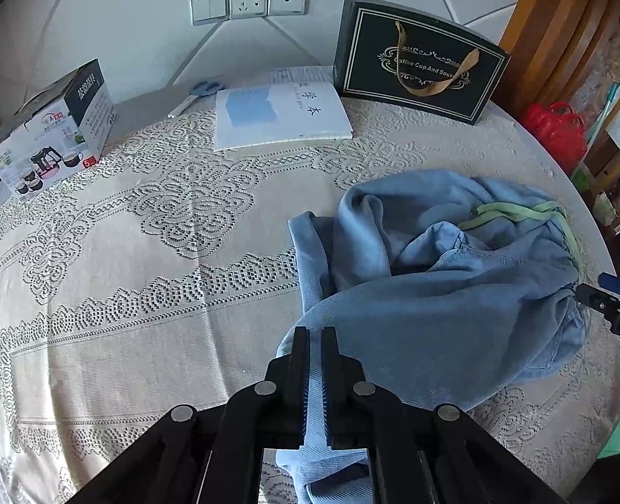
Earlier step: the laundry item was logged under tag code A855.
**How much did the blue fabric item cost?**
Can't tell from the photo.

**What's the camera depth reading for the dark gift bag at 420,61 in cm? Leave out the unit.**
33.9

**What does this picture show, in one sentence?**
It shows a robot gripper above a rumpled piece of blue clothing on a table with a patterned cover, with a few items along the back.

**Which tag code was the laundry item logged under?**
A855

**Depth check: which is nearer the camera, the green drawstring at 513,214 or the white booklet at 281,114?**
green drawstring

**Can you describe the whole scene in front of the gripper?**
A crumpled blue garment with a pale green strip lies on a table covered by a patterned, lace-like cloth. Behind it are a white booklet, a pair of scissors, a dark box or bag with a gold ribbon handle, and a printed carton on the left. Black gripper fingers reach in from the bottom edge, and a second dark gripper tip shows at the right.

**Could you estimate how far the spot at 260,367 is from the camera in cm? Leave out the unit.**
21.8

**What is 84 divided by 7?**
84 divided by 7 is 12.

